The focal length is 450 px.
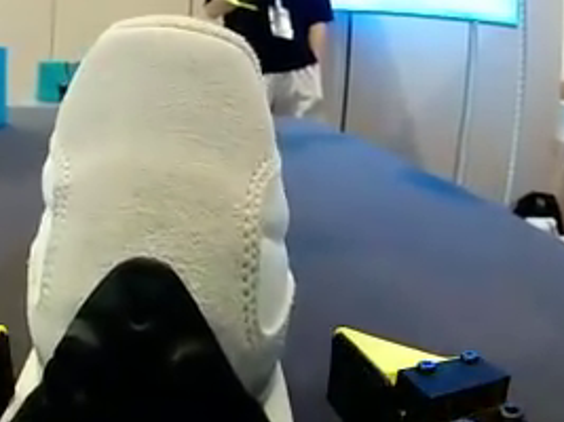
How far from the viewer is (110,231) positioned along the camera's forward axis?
75 millimetres

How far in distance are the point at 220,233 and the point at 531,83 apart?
2.958 meters

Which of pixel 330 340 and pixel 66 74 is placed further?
pixel 66 74

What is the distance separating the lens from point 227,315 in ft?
0.271

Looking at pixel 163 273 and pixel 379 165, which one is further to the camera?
pixel 379 165

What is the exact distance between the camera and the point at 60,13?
2052 millimetres

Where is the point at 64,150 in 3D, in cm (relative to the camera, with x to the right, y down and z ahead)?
(-4.2, -1.2, 8.0)

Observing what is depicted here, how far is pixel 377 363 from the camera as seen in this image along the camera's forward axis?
93 mm

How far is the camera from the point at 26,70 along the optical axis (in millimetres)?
2148

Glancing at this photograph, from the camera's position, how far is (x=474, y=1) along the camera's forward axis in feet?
5.297

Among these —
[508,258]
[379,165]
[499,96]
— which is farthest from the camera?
[499,96]

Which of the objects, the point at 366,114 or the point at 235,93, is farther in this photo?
the point at 366,114

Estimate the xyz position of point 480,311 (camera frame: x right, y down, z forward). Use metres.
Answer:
(0.117, 0.059, 0.238)

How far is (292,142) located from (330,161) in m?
0.131

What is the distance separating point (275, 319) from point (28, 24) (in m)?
2.634

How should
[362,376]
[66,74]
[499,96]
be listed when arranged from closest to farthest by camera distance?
[362,376] < [66,74] < [499,96]

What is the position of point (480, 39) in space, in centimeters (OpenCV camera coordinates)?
(122.7, -95.1, 232.8)

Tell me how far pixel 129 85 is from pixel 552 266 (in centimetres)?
34.4

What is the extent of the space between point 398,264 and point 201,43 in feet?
0.795

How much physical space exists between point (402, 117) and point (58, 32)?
6.474ft

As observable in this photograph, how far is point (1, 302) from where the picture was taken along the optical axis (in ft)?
0.592

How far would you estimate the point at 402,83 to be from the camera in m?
2.338

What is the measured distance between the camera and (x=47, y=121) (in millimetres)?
726
